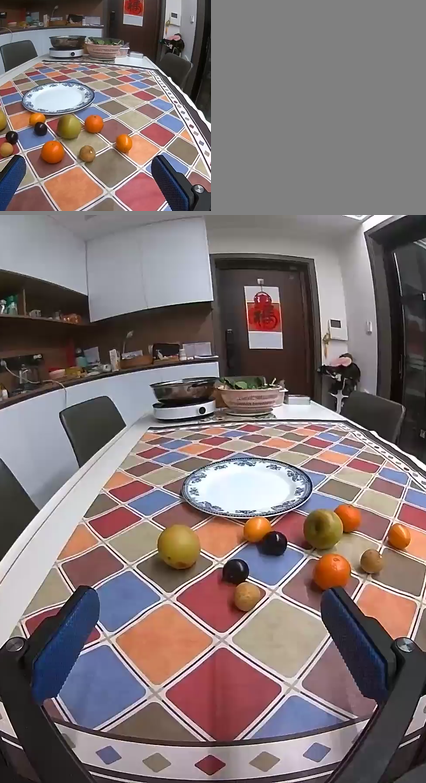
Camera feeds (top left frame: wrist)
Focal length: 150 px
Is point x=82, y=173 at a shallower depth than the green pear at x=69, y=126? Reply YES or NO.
YES
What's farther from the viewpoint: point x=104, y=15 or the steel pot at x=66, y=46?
point x=104, y=15
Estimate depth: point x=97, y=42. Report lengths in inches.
roughly 40.9 inches
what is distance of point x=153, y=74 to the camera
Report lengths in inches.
roughly 31.8 inches
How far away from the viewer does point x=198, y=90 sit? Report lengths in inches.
roughly 72.0 inches
